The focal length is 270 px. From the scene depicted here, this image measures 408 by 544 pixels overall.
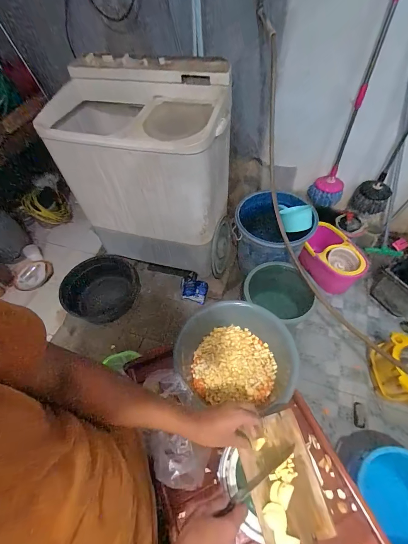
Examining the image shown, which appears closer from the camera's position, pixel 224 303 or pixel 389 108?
pixel 224 303

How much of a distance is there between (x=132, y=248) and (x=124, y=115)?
2.316ft

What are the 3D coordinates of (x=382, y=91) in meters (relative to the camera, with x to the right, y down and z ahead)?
(0.872, -0.882, 1.313)

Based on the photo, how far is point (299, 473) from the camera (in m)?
0.480

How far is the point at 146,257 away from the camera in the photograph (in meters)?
1.632

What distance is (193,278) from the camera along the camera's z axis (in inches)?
62.76

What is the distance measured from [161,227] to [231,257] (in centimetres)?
43.8

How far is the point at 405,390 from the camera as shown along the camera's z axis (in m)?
1.100

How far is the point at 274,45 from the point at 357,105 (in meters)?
0.542

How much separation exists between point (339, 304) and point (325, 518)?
50.40 inches

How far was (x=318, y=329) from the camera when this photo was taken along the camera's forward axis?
1.452 metres

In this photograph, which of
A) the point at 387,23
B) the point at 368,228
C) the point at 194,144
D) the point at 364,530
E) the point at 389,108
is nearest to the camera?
the point at 364,530

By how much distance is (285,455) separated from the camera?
1.584ft

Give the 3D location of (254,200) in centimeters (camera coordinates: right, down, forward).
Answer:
(28.7, -40.5, 151.6)

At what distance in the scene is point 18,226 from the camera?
1704mm

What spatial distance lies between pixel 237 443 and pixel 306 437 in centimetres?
31.3

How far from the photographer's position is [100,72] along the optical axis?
1.030m

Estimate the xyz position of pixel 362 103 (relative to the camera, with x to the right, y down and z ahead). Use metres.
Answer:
(0.814, -0.866, 1.377)

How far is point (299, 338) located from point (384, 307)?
0.502 meters

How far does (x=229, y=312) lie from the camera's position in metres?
0.787

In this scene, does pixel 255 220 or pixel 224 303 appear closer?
pixel 224 303

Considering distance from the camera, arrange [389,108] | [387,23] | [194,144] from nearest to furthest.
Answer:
[194,144]
[387,23]
[389,108]
